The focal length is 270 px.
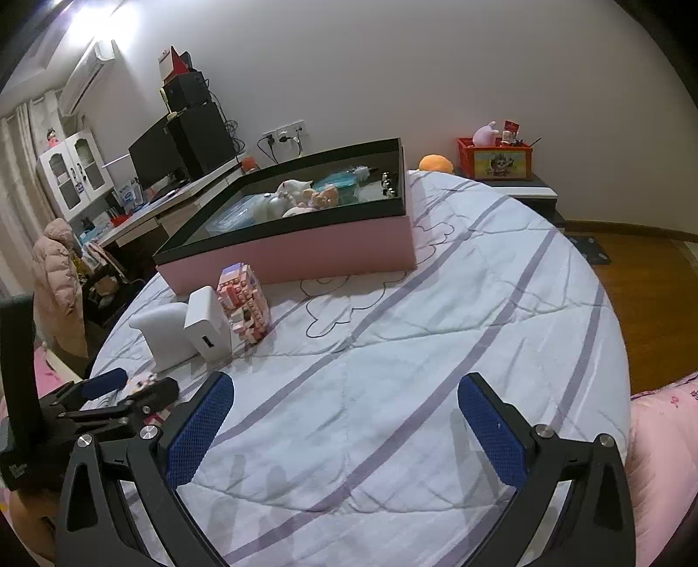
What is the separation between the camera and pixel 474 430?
8.9 centimetres

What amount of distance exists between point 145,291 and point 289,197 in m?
0.270

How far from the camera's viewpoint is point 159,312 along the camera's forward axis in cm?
17.9

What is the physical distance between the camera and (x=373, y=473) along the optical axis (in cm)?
10.3

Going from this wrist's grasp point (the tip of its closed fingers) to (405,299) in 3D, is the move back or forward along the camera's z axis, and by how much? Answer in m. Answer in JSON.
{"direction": "forward", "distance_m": 0.050}

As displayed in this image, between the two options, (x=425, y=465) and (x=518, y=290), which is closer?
(x=425, y=465)

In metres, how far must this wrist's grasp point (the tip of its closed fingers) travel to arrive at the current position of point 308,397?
0.033

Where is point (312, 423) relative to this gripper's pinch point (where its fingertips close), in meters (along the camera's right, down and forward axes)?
(-0.018, 0.030, 0.003)

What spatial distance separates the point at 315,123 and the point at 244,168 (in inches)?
17.22

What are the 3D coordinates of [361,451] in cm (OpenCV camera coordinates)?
(0.8, 7.3, 11.4)

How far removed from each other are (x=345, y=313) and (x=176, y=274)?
0.209 meters

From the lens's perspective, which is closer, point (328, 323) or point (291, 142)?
point (328, 323)

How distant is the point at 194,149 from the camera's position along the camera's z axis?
0.989 m

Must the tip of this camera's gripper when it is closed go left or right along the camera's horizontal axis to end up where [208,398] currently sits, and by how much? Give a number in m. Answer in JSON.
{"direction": "left", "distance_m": 0.051}

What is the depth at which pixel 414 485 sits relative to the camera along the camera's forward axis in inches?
3.70

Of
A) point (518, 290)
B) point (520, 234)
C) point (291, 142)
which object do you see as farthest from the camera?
point (291, 142)

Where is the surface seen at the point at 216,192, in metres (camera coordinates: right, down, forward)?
(-0.600, -0.494, 1.088)

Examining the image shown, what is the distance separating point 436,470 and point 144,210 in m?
1.798

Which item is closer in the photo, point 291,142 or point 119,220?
point 291,142

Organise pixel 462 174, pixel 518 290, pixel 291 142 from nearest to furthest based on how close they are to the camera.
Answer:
pixel 518 290
pixel 462 174
pixel 291 142

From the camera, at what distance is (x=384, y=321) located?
172 millimetres

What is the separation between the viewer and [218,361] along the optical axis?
187 millimetres

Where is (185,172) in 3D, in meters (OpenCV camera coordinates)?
(-0.799, -0.633, 1.074)

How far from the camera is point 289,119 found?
114.8 cm

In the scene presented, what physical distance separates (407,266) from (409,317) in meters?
0.051

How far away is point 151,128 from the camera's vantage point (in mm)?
1059

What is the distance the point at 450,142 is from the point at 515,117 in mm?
391
